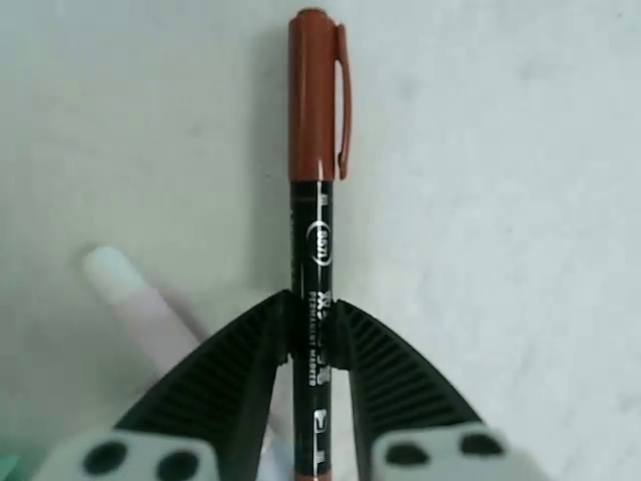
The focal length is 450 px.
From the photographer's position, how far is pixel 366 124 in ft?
0.437

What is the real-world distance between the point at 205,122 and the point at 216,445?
8.9 cm

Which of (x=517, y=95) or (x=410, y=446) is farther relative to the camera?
(x=517, y=95)

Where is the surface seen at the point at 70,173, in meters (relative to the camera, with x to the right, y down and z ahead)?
(-0.075, -0.019, 0.131)

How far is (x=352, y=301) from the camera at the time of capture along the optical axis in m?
0.141

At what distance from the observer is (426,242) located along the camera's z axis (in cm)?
14.0

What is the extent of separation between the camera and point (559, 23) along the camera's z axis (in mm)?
134

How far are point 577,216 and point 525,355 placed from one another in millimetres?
47

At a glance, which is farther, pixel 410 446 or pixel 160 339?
pixel 160 339

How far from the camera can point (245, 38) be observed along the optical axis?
128mm

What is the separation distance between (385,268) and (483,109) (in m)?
0.056

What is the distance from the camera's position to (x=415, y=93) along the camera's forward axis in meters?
0.133

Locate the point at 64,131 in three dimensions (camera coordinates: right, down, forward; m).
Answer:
(-0.076, -0.031, 0.130)

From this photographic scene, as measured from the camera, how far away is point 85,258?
13.4 cm

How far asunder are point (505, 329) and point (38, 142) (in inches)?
5.95

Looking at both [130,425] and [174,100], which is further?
[174,100]

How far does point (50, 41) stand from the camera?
0.415ft
